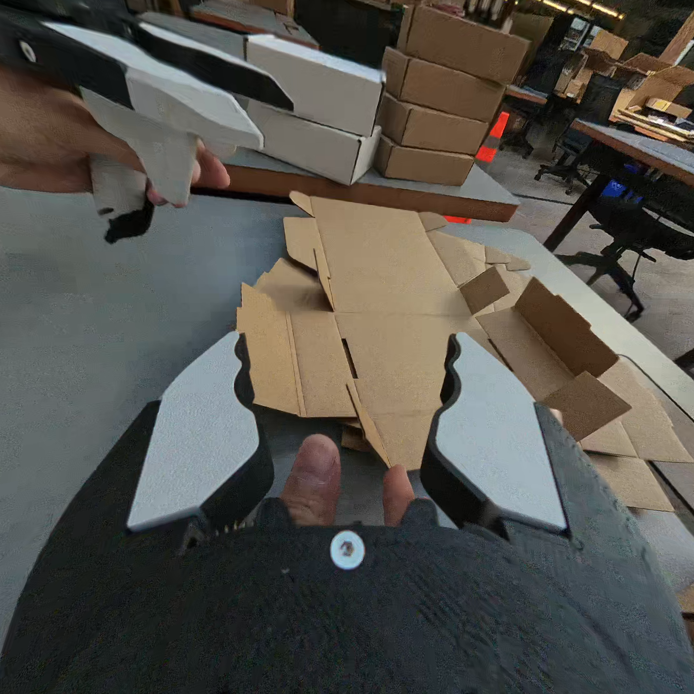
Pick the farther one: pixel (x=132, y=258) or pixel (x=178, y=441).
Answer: pixel (x=132, y=258)
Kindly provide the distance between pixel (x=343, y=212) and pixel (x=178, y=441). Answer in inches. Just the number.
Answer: 13.9
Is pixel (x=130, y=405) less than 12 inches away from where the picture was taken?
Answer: yes
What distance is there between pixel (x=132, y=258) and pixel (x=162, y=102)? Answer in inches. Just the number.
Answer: 6.8
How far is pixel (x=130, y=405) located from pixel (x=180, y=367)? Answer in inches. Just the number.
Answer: 1.4
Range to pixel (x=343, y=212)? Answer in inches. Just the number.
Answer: 14.4
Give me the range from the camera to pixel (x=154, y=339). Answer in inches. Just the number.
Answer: 8.3
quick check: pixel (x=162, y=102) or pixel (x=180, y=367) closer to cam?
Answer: pixel (x=162, y=102)
